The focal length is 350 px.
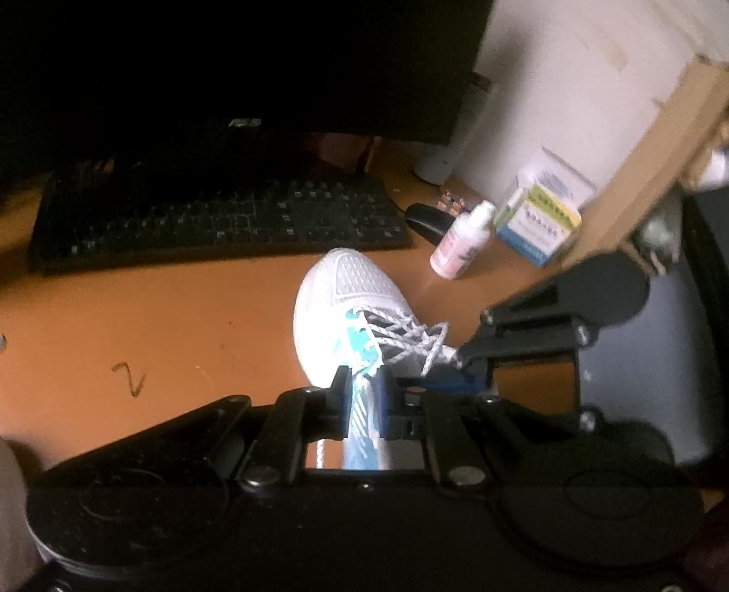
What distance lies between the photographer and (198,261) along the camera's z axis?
12.00 inches

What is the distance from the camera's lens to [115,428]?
0.19 m

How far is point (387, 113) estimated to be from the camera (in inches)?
13.47

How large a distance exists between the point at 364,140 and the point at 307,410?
1.441ft

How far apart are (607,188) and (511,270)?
28.2cm

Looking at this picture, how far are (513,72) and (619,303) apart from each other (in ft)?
1.80

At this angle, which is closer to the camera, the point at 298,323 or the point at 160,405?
the point at 160,405

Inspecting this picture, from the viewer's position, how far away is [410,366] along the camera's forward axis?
0.21 meters

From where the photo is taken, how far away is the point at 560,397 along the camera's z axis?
0.37 m

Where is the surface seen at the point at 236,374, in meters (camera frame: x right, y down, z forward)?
(-0.101, 0.062, 0.254)

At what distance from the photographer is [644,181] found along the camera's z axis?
40.6cm

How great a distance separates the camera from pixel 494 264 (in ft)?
1.61

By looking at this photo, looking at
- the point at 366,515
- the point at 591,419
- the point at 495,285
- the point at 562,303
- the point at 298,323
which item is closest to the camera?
the point at 366,515

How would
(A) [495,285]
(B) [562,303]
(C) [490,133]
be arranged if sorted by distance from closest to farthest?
(B) [562,303] < (A) [495,285] < (C) [490,133]

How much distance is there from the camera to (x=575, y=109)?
0.47 meters

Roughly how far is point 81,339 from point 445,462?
28.9 cm

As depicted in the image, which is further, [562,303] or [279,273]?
[279,273]

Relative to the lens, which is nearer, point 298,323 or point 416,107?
point 298,323

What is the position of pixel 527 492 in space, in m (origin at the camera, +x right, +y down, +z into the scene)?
(0.030, 0.036, 0.050)

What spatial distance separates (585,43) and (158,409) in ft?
2.52

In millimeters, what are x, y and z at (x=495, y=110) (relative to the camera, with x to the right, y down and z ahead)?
(238, -336, 530)

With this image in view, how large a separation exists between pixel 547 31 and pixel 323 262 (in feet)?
1.85

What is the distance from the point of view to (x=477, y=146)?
1.927 feet
